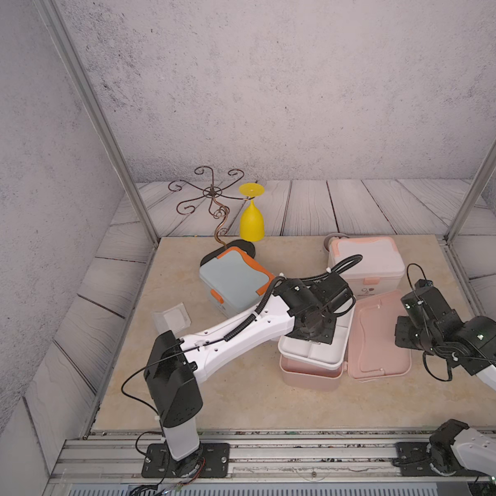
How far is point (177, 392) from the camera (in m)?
0.419
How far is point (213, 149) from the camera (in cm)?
99.4
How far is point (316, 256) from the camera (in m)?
1.173
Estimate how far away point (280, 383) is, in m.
0.862
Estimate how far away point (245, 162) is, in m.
1.030
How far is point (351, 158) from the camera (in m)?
1.016
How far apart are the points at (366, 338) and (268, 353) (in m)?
0.296
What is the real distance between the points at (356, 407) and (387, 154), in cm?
76.9
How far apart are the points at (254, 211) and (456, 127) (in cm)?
65.9
